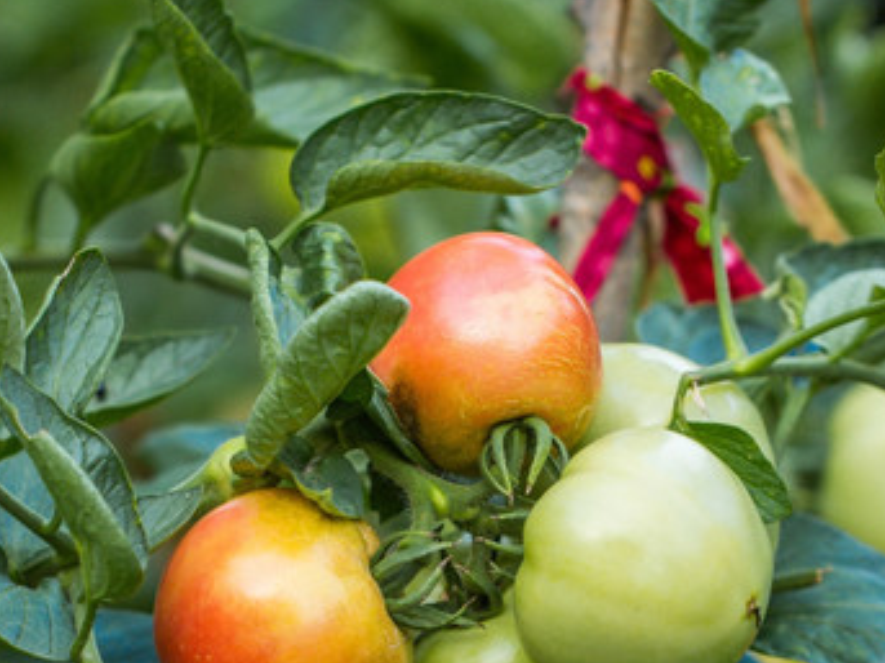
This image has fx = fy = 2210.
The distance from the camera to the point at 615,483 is 53 centimeters.
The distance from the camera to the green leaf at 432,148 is 60 centimeters.
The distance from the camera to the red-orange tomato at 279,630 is 53 centimeters.
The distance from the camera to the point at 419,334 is 57 centimeters.
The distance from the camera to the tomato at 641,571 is 52 centimeters.
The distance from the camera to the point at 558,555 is 53 centimeters.
